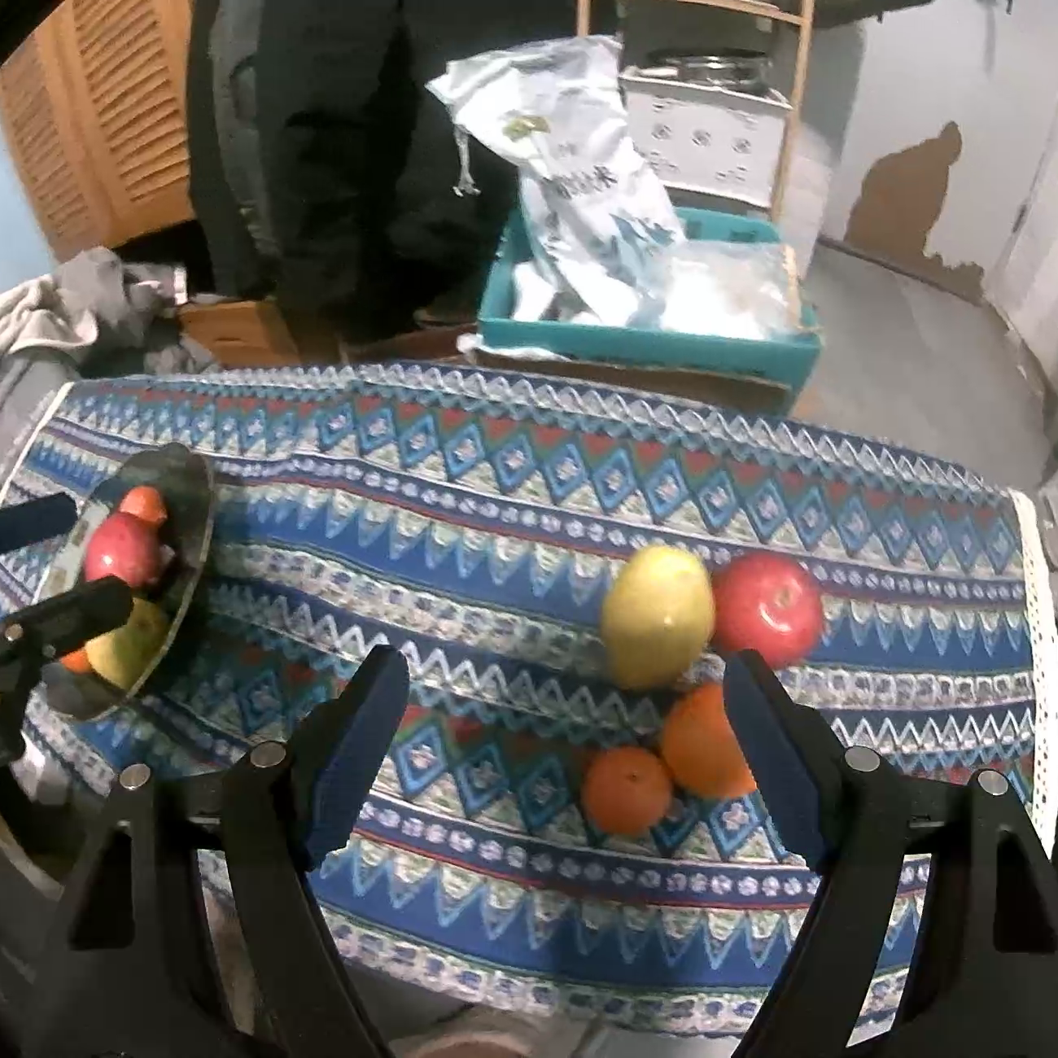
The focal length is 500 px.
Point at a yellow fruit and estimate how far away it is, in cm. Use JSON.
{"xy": [656, 618], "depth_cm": 24.5}
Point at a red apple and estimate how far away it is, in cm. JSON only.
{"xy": [769, 601], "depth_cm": 25.1}
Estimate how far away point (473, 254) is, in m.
0.570
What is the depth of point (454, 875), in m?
0.214
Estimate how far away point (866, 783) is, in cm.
6.3
